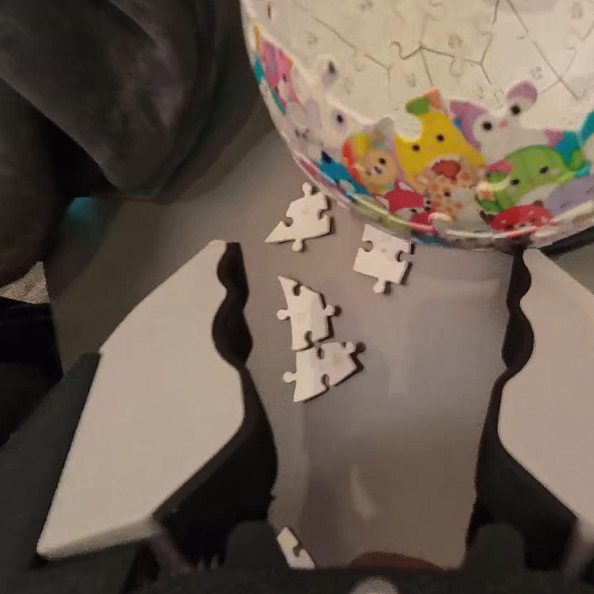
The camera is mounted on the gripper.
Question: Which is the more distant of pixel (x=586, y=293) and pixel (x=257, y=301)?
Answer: pixel (x=257, y=301)

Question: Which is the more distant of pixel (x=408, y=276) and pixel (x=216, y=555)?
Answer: pixel (x=408, y=276)

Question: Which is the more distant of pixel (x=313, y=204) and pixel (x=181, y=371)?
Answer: pixel (x=313, y=204)

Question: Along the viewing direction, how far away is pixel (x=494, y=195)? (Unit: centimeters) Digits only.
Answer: 8.8

